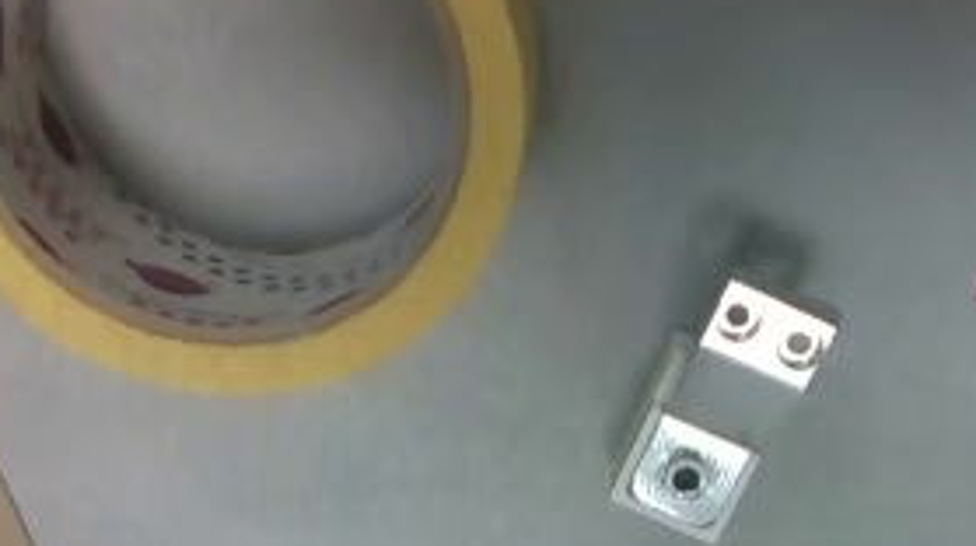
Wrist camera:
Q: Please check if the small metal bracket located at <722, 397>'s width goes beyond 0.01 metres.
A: yes
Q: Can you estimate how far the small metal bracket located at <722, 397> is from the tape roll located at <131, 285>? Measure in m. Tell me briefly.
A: Just about 0.109 metres.
